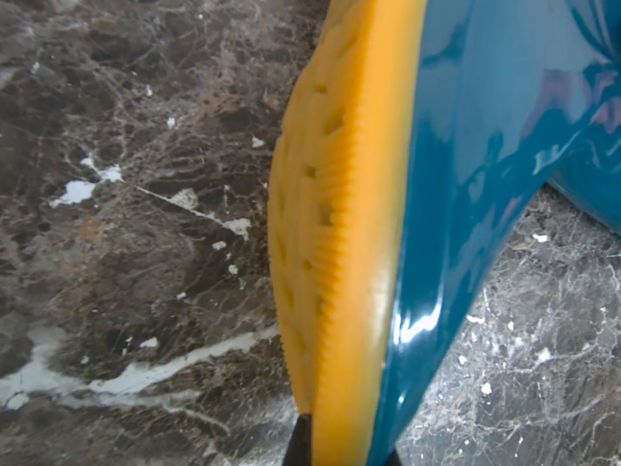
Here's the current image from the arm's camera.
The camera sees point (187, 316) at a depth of 13.1 centimetres.
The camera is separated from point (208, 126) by 14.0 centimetres.
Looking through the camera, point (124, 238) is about 12.9 centimetres away.
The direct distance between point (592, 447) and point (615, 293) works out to 8.4 centimetres.
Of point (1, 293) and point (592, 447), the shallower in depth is point (1, 293).
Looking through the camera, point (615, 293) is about 18.3 centimetres away.
